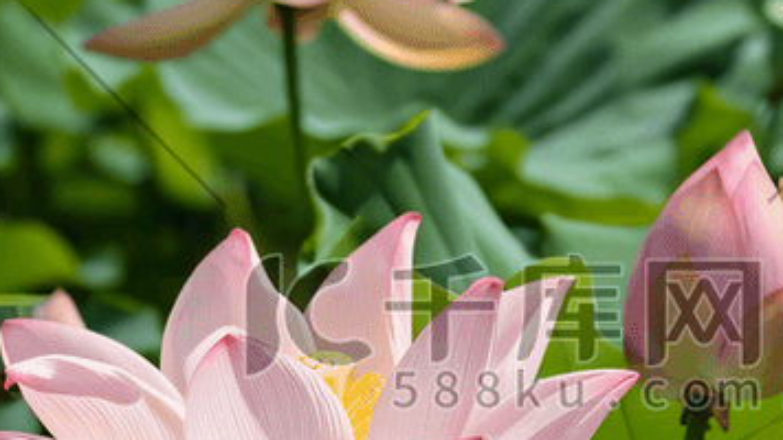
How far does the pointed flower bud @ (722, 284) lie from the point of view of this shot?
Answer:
1.067 m
